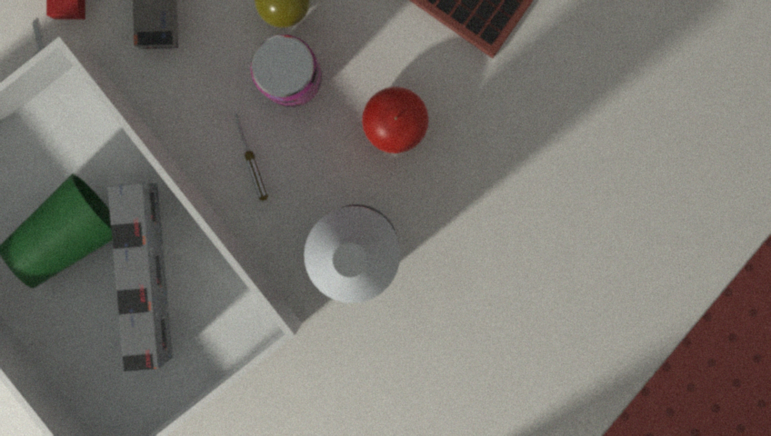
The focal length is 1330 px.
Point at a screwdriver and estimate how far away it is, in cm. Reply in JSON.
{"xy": [254, 168], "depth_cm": 143.9}
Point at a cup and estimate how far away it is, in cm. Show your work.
Position in the image: (57, 233)
Edge pixels: (19, 278), (100, 198)
Span in the image = √((100 - 19)² + (278 - 198)²) = 114 px
Physical span ≈ 12.6 cm
Depth = focal length × physical span / span in the image = 1330 × 12.6 / 114 = 147.0 cm
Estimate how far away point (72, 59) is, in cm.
132.7
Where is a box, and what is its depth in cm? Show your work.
Position in the image: (140, 275)
Edge pixels: (132, 183), (148, 369)
Span in the image = √((148 - 132)² + (369 - 183)²) = 187 px
Physical span ≈ 19.1 cm
Depth = focal length × physical span / span in the image = 1330 × 19.1 / 187 = 135.8 cm
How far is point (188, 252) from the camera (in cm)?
144.9
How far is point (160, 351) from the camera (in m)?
1.380
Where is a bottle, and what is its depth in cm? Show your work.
Position in the image: (353, 253)
Edge pixels: (340, 208), (363, 301)
Span in the image = √((363 - 340)² + (301 - 208)²) = 96 px
Physical span ≈ 8.7 cm
Depth = focal length × physical span / span in the image = 1330 × 8.7 / 96 = 120.5 cm
